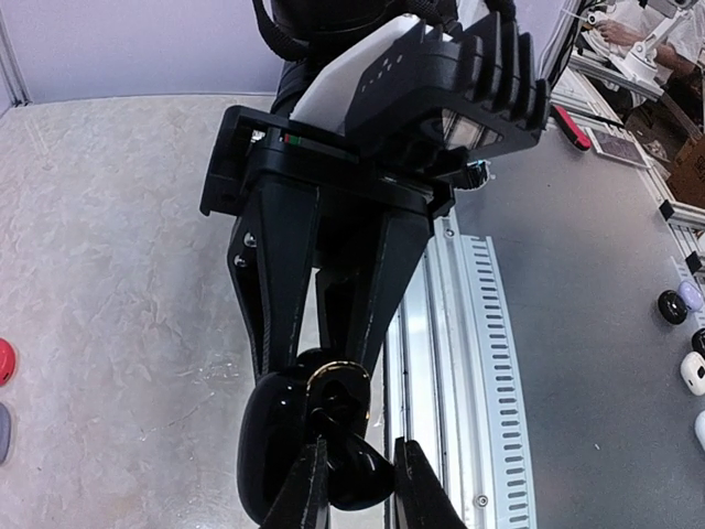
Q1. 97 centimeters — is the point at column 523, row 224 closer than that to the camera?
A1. Yes

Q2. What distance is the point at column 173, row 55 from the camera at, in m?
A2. 0.554 meters

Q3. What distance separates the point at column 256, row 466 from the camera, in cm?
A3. 9.2 centimeters

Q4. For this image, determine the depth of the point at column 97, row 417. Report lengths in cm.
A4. 26.5 centimeters

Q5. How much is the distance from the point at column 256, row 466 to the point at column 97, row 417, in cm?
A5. 27.0 centimeters

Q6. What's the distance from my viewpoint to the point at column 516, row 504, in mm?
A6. 265 millimeters

